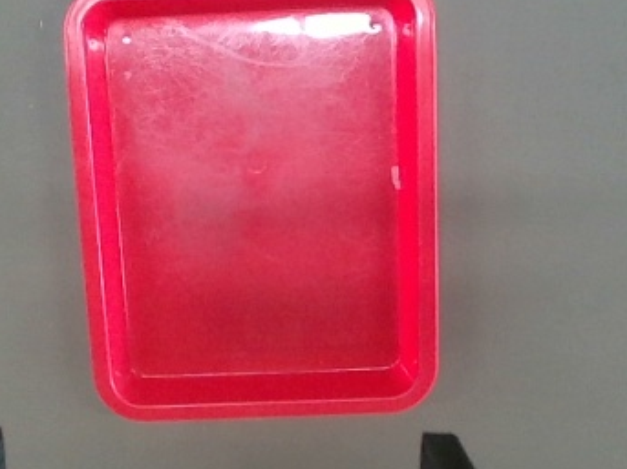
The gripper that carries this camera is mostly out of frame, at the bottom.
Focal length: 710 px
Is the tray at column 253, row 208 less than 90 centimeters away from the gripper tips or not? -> Yes.
